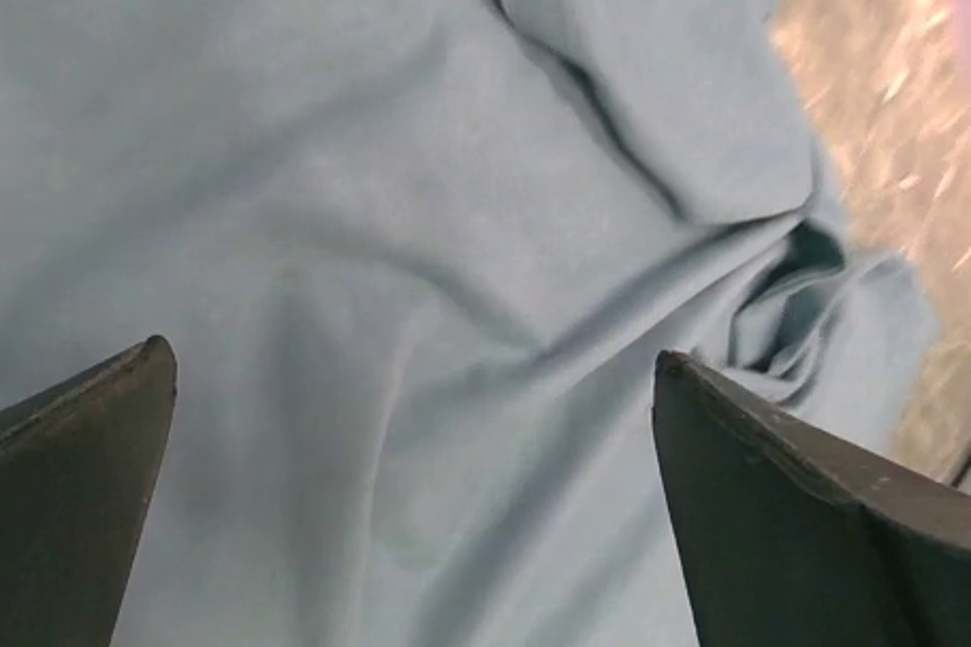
- Say whether the cloth at (348, 69) is left of the gripper. Answer in JSON.
- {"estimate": true}
- Moving forward 60 millimeters along where it's aimed, does the hand stay short of the cloth at (348, 69)? Answer in JSON.
- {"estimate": true}
